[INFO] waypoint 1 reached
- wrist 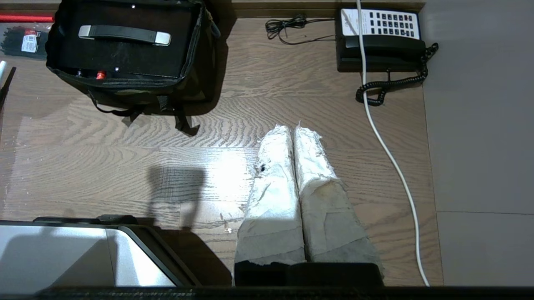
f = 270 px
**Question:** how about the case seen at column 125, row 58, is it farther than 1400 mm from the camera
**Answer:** No.

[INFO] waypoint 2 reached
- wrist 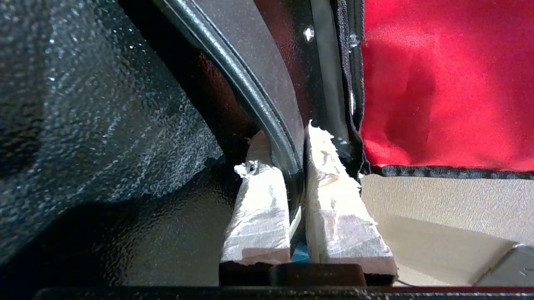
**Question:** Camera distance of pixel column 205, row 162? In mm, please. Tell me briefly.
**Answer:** About 118 mm from the camera.

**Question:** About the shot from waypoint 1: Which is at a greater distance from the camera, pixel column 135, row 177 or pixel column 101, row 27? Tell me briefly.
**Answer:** Pixel column 135, row 177 is further away.

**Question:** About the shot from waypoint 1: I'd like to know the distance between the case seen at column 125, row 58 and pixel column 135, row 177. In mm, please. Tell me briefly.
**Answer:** Roughly 280 mm in a straight line.

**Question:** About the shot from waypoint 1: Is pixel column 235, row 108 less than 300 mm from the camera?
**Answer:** No.

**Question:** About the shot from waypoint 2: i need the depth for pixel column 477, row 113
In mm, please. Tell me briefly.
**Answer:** It's roughly 186 mm from the lens.

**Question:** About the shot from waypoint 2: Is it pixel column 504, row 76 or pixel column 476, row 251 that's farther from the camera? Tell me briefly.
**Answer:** Pixel column 476, row 251 is the farther one.

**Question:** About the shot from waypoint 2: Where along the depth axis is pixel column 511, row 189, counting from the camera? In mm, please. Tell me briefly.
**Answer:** About 273 mm.

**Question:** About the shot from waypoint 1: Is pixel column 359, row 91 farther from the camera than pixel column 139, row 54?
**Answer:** Yes.

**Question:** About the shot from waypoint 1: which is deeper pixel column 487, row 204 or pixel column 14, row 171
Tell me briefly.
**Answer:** Pixel column 14, row 171 is the farther one.

